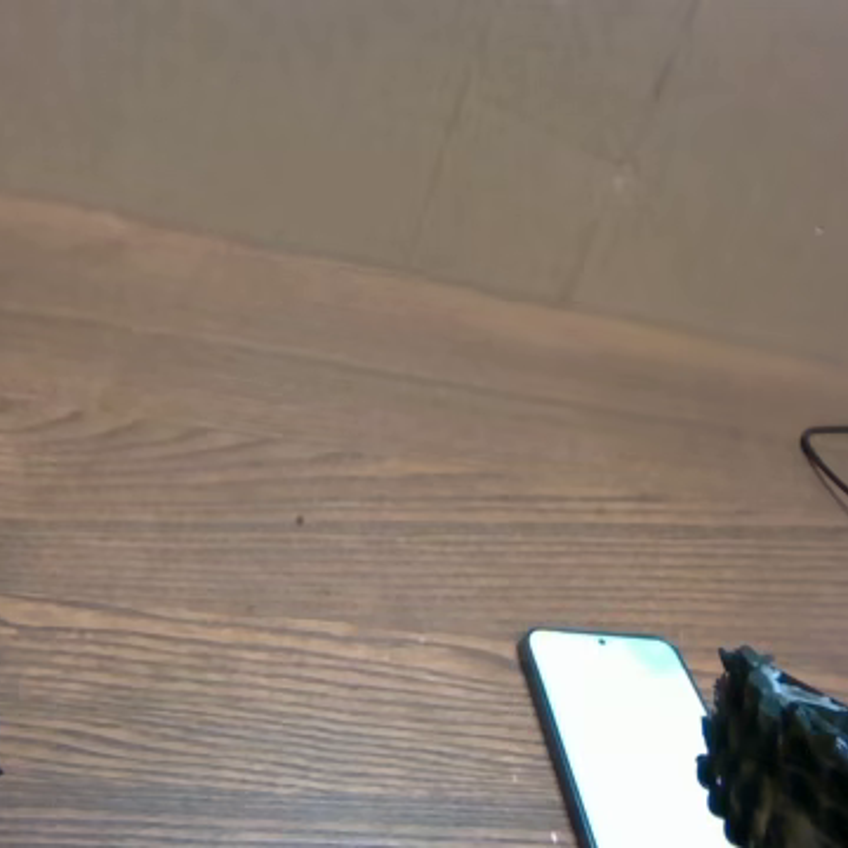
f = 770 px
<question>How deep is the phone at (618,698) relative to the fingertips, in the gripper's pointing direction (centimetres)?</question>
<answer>About 16.2 cm.</answer>
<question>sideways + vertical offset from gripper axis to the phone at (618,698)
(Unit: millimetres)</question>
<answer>107 mm to the right and 167 mm down.</answer>
